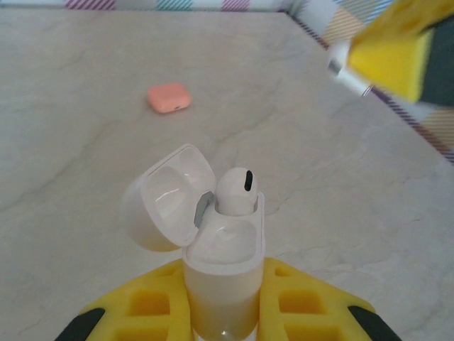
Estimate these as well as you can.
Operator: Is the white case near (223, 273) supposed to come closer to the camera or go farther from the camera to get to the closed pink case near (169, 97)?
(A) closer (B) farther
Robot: (B) farther
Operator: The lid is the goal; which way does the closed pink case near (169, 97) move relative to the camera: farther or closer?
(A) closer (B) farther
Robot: (A) closer
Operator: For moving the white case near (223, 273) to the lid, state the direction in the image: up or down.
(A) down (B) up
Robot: (B) up
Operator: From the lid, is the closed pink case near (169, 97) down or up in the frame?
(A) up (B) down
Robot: (A) up
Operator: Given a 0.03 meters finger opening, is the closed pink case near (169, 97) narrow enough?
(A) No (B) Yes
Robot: (A) No
